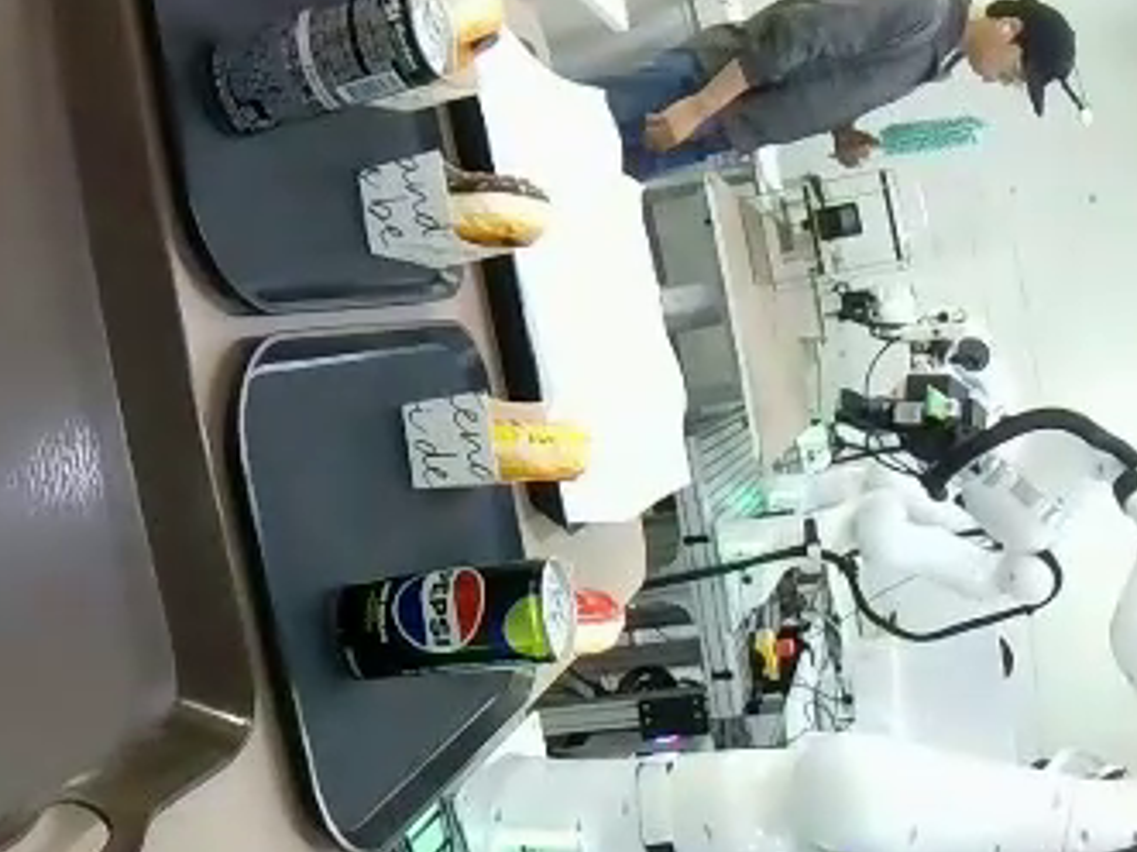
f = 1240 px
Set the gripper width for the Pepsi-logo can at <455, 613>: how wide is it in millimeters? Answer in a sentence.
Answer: I'd estimate 46 millimeters.
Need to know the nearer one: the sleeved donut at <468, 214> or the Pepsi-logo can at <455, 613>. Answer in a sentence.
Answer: The Pepsi-logo can is closer.
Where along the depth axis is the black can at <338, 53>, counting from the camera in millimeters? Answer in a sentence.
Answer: It's 542 millimeters away.
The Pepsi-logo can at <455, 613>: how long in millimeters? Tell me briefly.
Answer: Roughly 120 millimeters.
